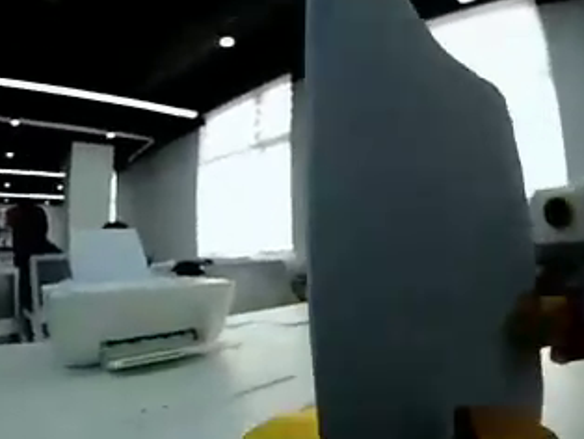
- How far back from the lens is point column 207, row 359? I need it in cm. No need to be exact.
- 75 cm
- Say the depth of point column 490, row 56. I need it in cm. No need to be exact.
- 240 cm
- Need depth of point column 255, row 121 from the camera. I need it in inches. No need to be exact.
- 168 in
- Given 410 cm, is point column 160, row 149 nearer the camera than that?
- no
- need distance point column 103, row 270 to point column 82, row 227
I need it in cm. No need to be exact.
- 502 cm
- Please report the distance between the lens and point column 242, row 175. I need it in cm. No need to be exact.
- 439 cm
